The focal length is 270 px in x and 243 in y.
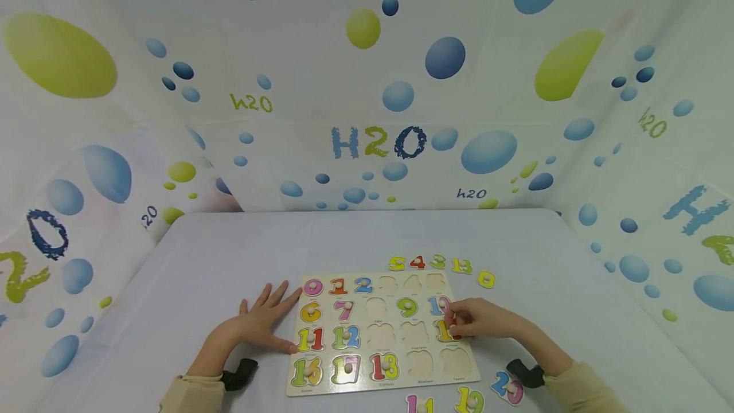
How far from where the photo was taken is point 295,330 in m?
0.470

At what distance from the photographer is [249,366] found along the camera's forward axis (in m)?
0.414

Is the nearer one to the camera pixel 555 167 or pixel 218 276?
pixel 218 276

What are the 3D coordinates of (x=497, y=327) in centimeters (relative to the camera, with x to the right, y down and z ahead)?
(18.4, 20.3, 41.2)

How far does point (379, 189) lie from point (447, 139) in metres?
0.205

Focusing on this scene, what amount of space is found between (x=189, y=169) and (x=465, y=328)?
68.6 cm

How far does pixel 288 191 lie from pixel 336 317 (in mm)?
359

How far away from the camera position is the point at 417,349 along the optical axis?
0.456 m

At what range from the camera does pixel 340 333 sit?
47.2 cm

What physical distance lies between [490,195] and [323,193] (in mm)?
455

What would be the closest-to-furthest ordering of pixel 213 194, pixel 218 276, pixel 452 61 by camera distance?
1. pixel 452 61
2. pixel 218 276
3. pixel 213 194

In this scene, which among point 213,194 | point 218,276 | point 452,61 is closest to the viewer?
point 452,61

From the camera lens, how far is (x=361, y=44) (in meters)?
0.431

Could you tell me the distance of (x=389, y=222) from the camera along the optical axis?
70.8 centimetres

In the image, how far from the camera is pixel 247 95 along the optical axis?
50.6 cm

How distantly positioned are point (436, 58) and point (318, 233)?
0.479 meters

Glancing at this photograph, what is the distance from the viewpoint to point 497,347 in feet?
1.509

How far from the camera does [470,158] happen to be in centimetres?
63.6

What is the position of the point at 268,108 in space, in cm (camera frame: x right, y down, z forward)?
(-20.2, -20.3, 52.0)

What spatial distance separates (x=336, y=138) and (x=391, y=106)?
0.430 feet

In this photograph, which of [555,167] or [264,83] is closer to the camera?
[264,83]

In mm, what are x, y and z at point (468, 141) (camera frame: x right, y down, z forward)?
(207, -156, 606)
